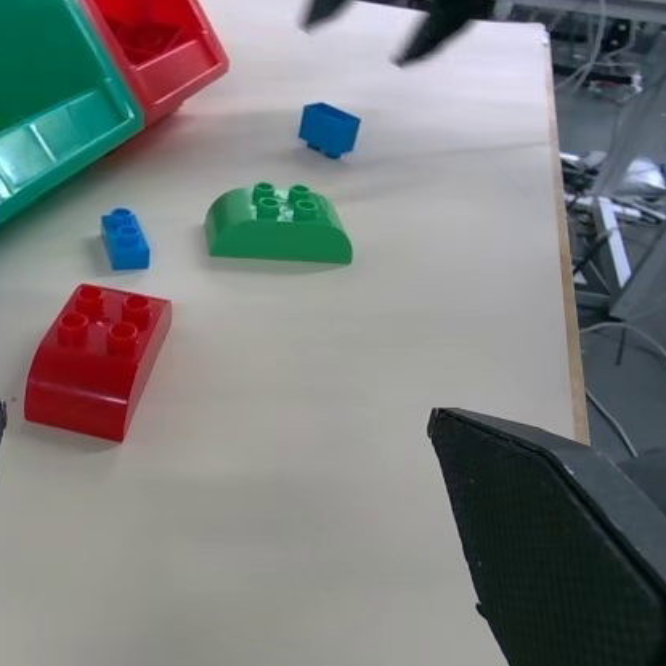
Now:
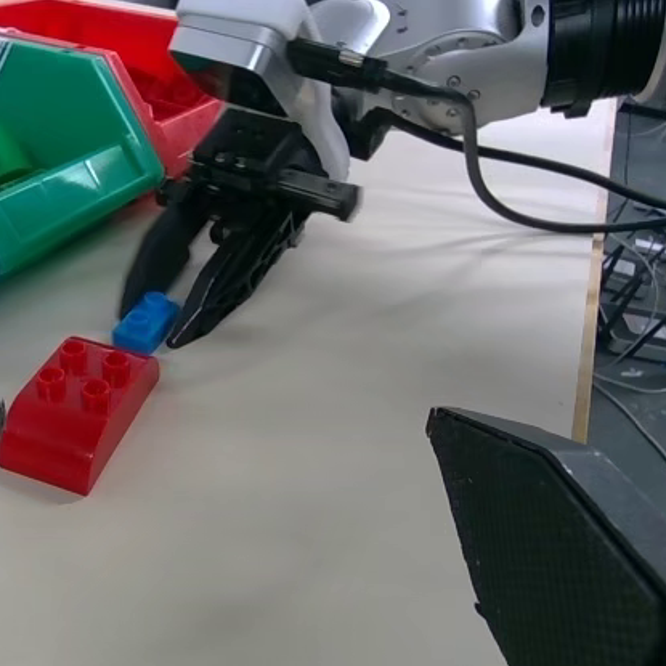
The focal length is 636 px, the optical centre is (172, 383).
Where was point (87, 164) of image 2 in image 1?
[68, 109]
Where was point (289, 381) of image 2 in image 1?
[298, 320]
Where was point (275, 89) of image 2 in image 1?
moved
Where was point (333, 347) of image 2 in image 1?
[334, 286]
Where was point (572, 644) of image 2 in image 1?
on the gripper
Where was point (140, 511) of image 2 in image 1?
[177, 452]
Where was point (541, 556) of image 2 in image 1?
on the gripper
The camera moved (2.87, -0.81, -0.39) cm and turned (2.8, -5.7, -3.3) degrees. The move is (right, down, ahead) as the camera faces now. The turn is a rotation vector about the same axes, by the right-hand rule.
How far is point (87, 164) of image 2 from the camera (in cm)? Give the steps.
Match in image 1: (68, 109)
Lens distortion: small
With the camera's turn undone = (68, 109) rotated by (-2.8, 5.7, 3.3) degrees = (148, 144)
Disparity in x = 148 - 87 = 61 px
Pixels from centre = 148 - 172 = -24 px
Depth = (focal length · move right - pixels from centre · move ahead) / disparity = (636 · 2.87 - (-24) · (-0.39)) / 61 = (1825.32 - 9.36) / 61 = 1815.96 / 61 = 29.8 cm
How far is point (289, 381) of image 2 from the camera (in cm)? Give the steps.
Match in image 1: (298, 320)
Lens distortion: small
With the camera's turn undone = (298, 320) rotated by (-2.8, 5.7, 3.3) degrees = (367, 359)
Disparity in x = 367 - 289 = 78 px
Pixels from centre = 367 - 172 = 195 px
Depth = (focal length · move right - pixels from centre · move ahead) / disparity = (636 · 2.87 - 195 · (-0.39)) / 78 = (1825.32 - (-76.05)) / 78 = 1901.37 / 78 = 24.4 cm
